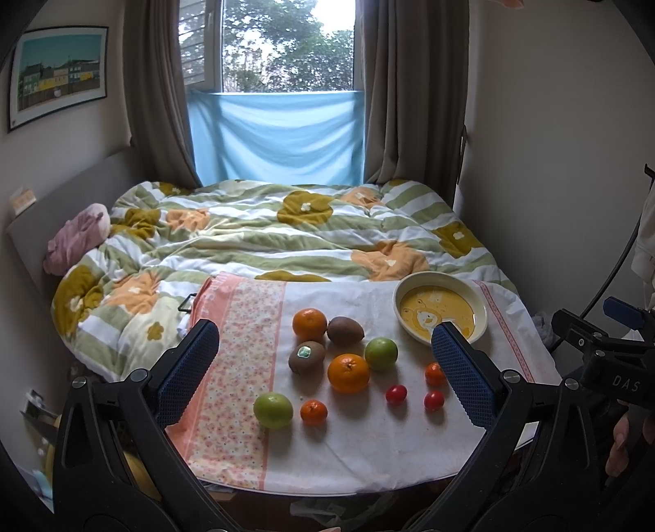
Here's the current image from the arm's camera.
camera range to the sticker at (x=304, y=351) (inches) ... 14
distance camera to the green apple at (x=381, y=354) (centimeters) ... 34
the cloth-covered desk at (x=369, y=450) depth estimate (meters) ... 0.25
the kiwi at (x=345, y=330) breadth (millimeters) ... 57
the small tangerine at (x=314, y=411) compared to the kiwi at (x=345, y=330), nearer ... small tangerine
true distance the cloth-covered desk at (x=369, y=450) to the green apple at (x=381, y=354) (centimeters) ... 15
